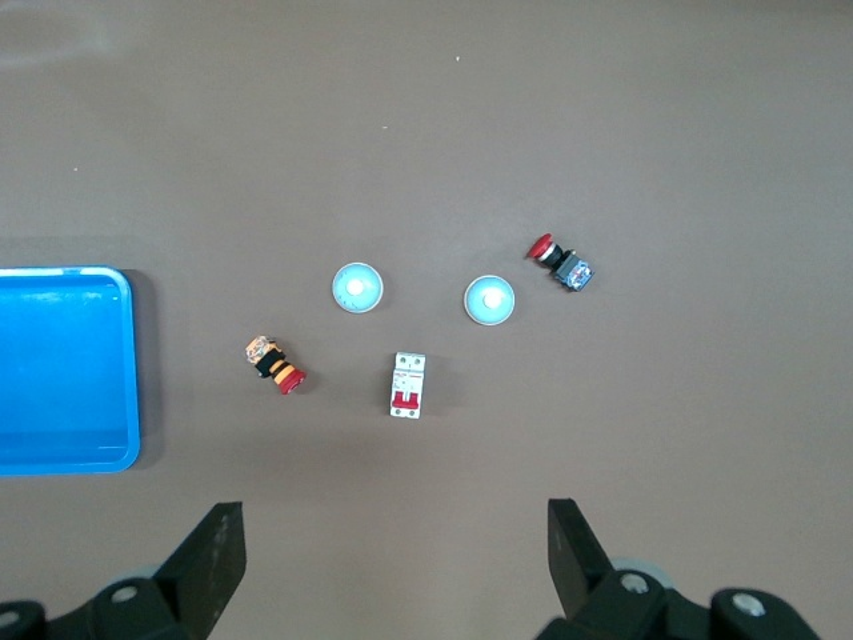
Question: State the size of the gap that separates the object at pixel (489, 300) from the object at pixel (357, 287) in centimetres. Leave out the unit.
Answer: 10

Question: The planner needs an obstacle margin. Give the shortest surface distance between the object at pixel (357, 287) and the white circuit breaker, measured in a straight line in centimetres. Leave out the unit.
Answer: 6

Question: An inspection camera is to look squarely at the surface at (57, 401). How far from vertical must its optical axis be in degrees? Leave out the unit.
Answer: 0

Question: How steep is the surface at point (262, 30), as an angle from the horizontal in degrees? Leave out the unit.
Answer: 0

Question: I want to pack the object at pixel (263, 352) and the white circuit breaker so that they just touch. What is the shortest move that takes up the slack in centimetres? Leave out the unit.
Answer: 11

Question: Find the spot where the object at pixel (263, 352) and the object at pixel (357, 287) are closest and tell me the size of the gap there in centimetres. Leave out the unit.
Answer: 9

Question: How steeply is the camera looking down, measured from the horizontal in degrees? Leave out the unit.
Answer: 87

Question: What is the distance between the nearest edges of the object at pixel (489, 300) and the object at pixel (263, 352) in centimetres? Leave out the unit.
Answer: 22

